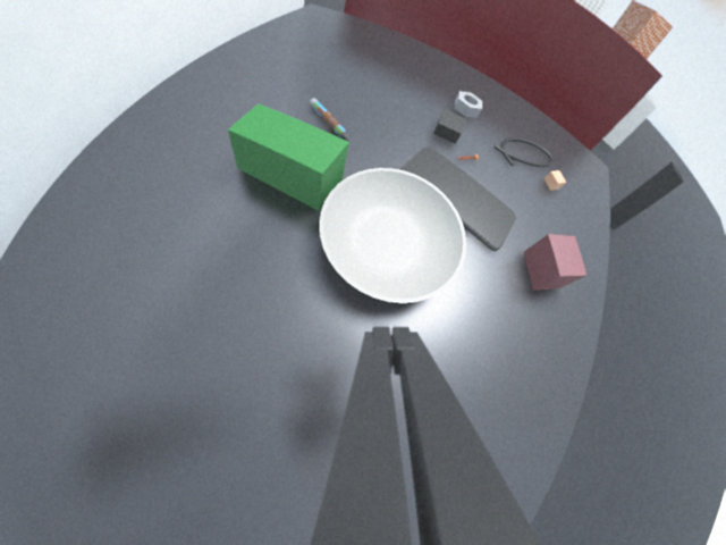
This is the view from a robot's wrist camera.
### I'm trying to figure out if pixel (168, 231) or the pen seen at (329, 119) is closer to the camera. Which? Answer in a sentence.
Between the pen seen at (329, 119) and pixel (168, 231), the nearer to the camera turns out to be pixel (168, 231).

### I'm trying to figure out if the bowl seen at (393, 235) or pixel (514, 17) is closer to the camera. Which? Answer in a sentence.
Between pixel (514, 17) and the bowl seen at (393, 235), the nearer to the camera turns out to be the bowl seen at (393, 235).

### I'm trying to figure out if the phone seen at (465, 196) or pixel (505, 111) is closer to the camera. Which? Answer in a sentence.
Between pixel (505, 111) and the phone seen at (465, 196), the nearer to the camera turns out to be the phone seen at (465, 196).

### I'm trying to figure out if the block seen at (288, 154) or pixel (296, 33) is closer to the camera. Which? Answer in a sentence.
Between pixel (296, 33) and the block seen at (288, 154), the nearer to the camera turns out to be the block seen at (288, 154).

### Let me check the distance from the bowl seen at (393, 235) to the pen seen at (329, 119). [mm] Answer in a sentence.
The bowl seen at (393, 235) and the pen seen at (329, 119) sit about 169 mm from each other.

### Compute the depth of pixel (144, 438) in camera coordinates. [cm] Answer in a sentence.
The depth of pixel (144, 438) is 19.1 cm.

